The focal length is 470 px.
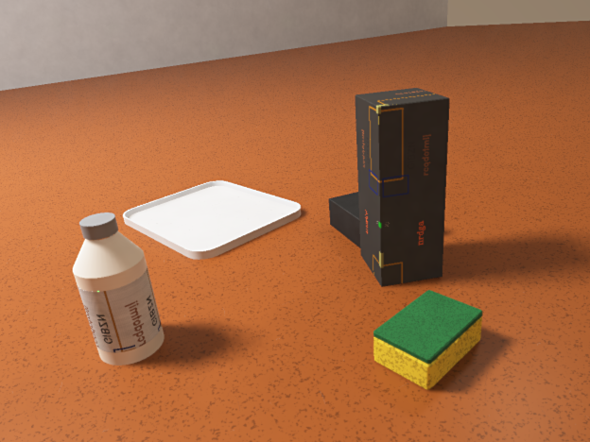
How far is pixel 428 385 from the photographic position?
0.38 m

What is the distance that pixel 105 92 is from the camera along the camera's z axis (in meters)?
2.46

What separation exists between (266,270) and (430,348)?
0.840 feet

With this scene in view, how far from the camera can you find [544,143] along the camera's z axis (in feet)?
3.19

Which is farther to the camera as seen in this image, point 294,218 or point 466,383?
point 294,218

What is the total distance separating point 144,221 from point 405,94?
0.47 m

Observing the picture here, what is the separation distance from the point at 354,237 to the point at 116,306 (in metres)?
0.32

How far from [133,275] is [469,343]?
30.3cm

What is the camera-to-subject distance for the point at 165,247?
67.3 cm

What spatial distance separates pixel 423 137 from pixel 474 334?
0.19 meters

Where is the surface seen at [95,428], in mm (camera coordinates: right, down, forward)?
(-159, 165, 378)

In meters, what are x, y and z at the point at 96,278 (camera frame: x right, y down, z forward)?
(-0.170, 0.049, 0.408)

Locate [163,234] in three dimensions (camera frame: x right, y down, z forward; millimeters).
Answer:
(-197, 20, 709)

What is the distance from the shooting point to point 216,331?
18.98 inches

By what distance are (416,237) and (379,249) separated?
1.64 inches

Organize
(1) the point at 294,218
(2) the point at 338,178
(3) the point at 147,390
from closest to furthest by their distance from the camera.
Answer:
(3) the point at 147,390, (1) the point at 294,218, (2) the point at 338,178

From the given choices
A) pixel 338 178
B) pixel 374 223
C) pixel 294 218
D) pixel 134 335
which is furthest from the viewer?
pixel 338 178

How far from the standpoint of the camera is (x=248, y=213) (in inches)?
29.68

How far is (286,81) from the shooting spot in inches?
86.82

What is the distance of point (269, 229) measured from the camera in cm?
69.2

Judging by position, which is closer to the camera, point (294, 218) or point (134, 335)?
point (134, 335)

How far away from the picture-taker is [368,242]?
21.87 inches

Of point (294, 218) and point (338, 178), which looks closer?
point (294, 218)
